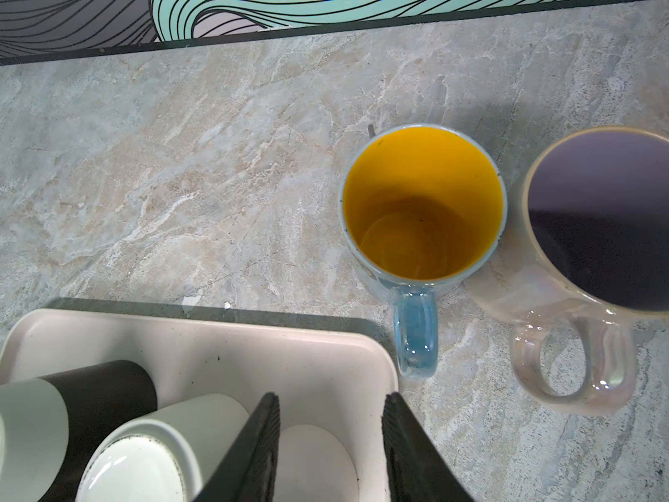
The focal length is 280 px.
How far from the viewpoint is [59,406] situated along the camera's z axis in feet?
0.606

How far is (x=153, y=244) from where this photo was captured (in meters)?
0.296

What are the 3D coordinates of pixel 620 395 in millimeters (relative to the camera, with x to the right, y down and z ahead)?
(129, 61, 131)

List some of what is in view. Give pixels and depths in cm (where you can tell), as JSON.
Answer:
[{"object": "purple-lined mug", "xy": [620, 218], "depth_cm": 17.4}, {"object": "yellow-lined mug", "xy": [423, 204]}]

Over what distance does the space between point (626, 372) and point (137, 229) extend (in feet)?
1.290

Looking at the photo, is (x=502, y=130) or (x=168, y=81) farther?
(x=168, y=81)

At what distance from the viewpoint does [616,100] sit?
266 millimetres

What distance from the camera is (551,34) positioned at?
0.294 metres

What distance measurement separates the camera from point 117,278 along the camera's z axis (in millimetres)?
292

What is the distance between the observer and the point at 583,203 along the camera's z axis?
19.2cm

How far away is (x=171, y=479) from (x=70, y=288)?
0.250 m

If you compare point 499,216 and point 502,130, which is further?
point 502,130

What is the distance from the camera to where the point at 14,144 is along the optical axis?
36.6 cm

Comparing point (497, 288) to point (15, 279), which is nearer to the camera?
point (497, 288)

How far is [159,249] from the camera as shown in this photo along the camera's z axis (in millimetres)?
293

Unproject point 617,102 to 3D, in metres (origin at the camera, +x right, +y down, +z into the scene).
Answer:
(0.263, -0.130, 0.265)

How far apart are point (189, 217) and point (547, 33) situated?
0.416m

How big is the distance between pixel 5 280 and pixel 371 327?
409 mm
